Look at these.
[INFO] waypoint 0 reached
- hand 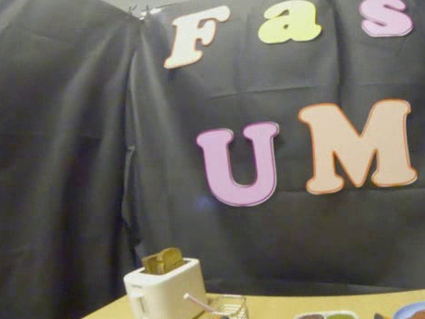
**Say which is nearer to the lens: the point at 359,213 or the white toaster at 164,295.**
The white toaster at 164,295

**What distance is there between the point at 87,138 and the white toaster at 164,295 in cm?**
78.8 cm

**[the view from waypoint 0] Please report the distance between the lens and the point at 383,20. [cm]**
82.9 cm

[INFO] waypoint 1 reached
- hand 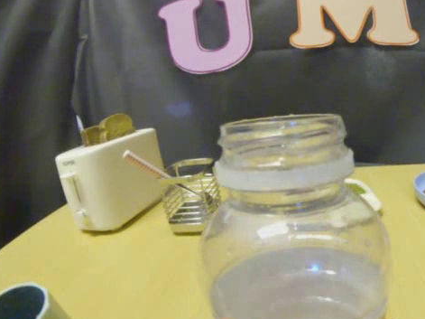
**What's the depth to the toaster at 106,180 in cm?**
50.5 cm

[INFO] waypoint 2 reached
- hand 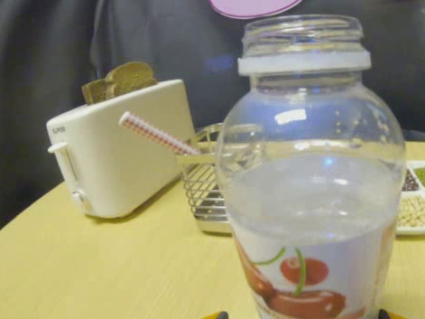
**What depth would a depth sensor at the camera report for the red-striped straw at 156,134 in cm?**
26.3 cm

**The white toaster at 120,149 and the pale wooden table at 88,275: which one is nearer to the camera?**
The pale wooden table

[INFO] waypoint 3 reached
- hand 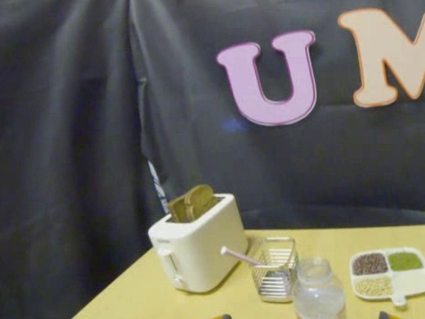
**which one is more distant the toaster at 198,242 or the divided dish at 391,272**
The toaster

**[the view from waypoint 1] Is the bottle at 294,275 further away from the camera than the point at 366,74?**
No

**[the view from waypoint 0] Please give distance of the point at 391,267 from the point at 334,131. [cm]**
53.0 cm

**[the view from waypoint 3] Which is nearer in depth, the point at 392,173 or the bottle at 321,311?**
The bottle at 321,311

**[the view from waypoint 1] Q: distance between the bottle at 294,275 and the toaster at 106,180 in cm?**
47.9 cm

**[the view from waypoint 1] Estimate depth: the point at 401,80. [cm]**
62.0 cm

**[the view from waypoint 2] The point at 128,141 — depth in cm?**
39.2 cm

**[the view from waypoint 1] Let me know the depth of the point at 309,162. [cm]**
7.9 cm

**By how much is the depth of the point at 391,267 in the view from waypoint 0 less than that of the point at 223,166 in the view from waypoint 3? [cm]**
29.0 cm

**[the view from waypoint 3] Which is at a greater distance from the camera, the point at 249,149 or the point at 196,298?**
The point at 249,149

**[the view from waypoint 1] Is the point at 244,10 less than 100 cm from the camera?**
Yes

